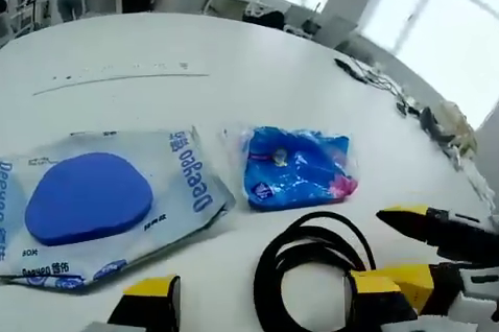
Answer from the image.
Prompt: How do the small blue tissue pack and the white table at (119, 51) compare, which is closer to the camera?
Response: small blue tissue pack

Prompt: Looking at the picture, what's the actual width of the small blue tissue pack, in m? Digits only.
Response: 0.08

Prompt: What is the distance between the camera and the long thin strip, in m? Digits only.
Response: 0.27

